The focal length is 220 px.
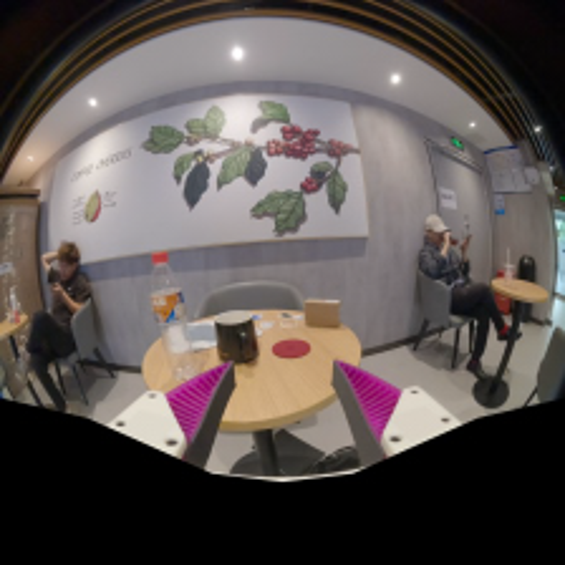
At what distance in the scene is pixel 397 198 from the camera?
5.318 ft

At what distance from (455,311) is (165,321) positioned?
1.756 m

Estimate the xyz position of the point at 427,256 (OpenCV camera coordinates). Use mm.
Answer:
(1206, -212, 1543)

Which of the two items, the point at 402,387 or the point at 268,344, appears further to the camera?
the point at 402,387

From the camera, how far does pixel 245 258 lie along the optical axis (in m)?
1.516

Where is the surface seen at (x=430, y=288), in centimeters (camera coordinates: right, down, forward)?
(118.7, 5.9, 149.1)

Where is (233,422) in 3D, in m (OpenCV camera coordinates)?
(-0.073, 0.208, 0.271)

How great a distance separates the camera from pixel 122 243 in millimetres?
1307

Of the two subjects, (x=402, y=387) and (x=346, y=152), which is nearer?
(x=402, y=387)

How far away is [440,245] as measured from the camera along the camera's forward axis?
5.063 feet

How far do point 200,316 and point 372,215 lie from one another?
1443 mm

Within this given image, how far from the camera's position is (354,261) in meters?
1.646

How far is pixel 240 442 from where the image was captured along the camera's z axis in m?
0.948

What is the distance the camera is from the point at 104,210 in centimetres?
123.1

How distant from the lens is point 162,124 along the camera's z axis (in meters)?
1.189

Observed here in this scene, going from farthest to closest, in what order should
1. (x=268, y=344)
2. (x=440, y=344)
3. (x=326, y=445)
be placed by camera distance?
(x=440, y=344) > (x=326, y=445) > (x=268, y=344)

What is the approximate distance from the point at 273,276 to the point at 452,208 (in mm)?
2088

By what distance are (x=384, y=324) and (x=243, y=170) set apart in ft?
5.569

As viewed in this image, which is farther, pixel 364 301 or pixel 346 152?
pixel 364 301

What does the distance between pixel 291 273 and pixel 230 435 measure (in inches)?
45.39

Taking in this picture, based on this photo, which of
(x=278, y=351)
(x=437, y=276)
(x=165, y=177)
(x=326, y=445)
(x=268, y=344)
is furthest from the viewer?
(x=437, y=276)

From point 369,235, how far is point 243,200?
99.5 centimetres

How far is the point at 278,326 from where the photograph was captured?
2.133 feet
